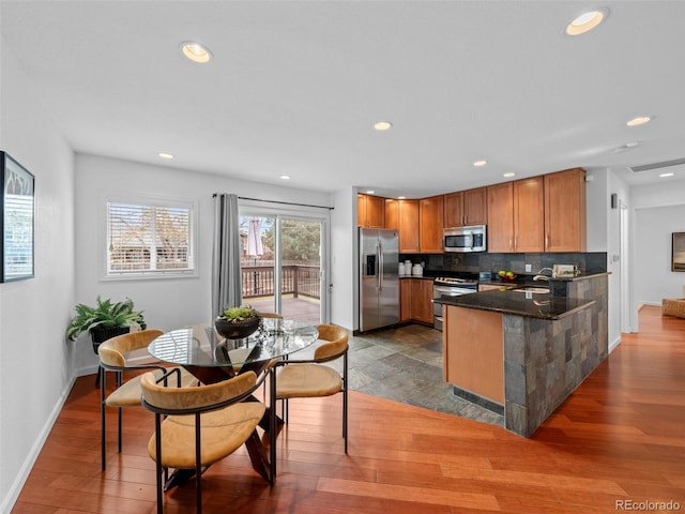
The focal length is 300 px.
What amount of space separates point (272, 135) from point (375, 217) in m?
2.99

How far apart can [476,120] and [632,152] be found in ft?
7.32

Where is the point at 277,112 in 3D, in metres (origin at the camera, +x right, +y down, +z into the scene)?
(-0.50, -1.12, 2.31)

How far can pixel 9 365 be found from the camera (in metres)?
1.61

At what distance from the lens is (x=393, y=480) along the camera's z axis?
178 cm

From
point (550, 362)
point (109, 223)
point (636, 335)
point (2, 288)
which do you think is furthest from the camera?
point (636, 335)

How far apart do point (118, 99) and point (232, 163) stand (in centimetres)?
149

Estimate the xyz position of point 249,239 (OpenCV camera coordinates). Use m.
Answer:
(-1.41, -0.27, 4.52)

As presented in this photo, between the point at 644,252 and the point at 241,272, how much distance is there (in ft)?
29.0

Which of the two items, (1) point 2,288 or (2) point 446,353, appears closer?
(1) point 2,288

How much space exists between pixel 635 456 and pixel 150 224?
4945 millimetres

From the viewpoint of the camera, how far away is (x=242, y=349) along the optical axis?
6.30 feet

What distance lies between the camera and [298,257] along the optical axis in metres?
4.98

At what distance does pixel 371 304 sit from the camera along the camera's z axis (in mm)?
5020

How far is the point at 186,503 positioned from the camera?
1625 millimetres

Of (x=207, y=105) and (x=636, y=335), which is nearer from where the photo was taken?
(x=207, y=105)

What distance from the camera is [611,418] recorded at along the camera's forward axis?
2.42 m

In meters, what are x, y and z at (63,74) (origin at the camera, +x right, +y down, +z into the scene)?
(-1.70, -1.11, 1.81)

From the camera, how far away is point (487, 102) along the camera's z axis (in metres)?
2.14

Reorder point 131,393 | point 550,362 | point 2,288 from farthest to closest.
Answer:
1. point 550,362
2. point 131,393
3. point 2,288

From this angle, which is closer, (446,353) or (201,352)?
(201,352)

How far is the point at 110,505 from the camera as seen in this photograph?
160 centimetres

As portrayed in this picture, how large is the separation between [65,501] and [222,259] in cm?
270
